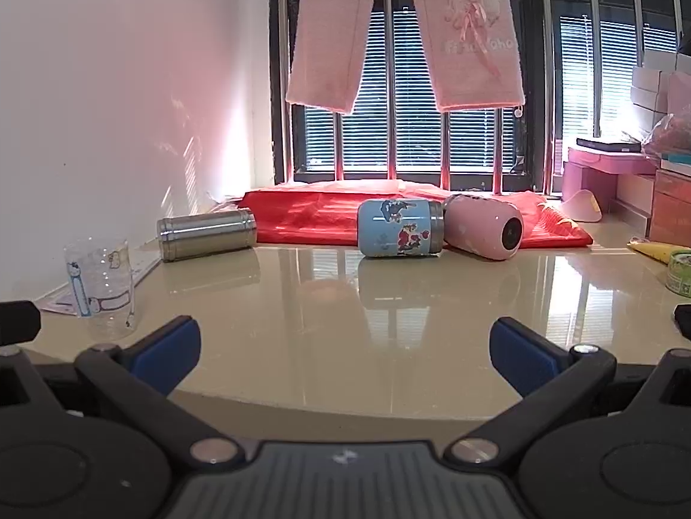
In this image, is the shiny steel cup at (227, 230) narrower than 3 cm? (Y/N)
N.
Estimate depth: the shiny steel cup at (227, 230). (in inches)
Depth: 25.0 in.
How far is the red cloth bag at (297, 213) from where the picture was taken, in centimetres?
The camera is 79.5 cm from the red cloth bag at (297, 213).
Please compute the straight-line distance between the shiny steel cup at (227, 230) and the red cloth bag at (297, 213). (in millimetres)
It's about 183 mm.
